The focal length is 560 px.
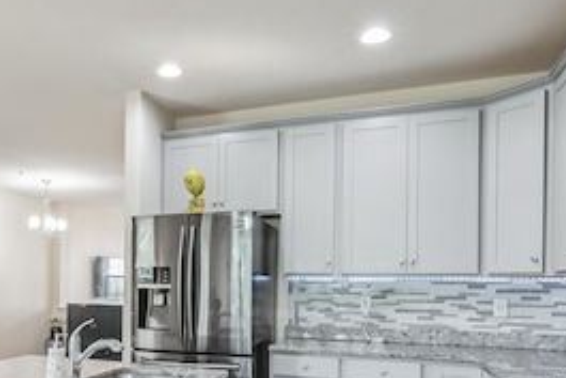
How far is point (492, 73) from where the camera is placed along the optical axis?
419cm

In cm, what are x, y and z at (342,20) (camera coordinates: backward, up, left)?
(-322, 82, -25)

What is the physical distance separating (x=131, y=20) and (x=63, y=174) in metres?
4.11

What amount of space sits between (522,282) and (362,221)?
1.03 metres

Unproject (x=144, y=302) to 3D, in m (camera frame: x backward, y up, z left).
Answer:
(-3.60, -0.75, 0.93)

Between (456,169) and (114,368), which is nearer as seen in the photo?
(114,368)

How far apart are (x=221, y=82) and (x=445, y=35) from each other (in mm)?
1316

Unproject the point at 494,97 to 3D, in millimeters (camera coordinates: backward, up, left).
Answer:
(-3860, 485, -1156)

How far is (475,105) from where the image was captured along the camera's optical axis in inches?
154

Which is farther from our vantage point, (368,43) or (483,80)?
(483,80)

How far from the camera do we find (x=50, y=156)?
18.8 ft

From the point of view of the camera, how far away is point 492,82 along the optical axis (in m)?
4.28

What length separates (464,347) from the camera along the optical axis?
3.91 meters

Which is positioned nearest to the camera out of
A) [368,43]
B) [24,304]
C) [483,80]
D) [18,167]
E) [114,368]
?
[114,368]

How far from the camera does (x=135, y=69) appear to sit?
142 inches

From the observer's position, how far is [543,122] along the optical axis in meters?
3.61

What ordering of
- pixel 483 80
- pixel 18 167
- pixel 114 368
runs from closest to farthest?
pixel 114 368 < pixel 483 80 < pixel 18 167

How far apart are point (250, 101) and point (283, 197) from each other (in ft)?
2.67

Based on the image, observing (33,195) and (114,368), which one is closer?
(114,368)

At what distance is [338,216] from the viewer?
3.95 meters

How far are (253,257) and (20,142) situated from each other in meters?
2.95

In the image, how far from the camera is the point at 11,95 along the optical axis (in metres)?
3.91

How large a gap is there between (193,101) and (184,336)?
178cm
